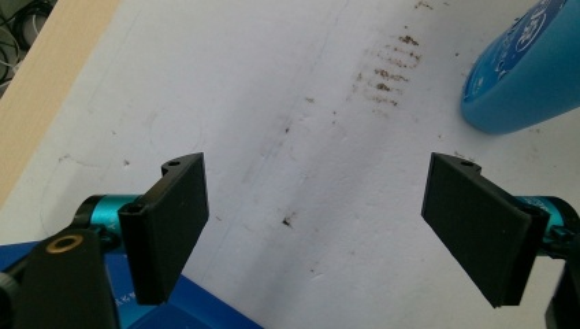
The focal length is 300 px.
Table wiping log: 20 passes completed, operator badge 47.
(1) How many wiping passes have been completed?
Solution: 20 passes have been completed.
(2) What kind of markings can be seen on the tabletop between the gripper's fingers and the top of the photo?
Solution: Dark smudges and scuffs
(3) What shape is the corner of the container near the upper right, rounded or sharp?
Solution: The corner of the container is rounded.
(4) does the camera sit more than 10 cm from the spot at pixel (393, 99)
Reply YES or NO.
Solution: YES
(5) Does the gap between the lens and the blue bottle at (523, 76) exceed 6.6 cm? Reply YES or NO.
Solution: YES
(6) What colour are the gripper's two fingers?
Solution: The gripper's fingers are black.
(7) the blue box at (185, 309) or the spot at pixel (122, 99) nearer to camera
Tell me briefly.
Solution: The blue box at (185, 309), it seems.
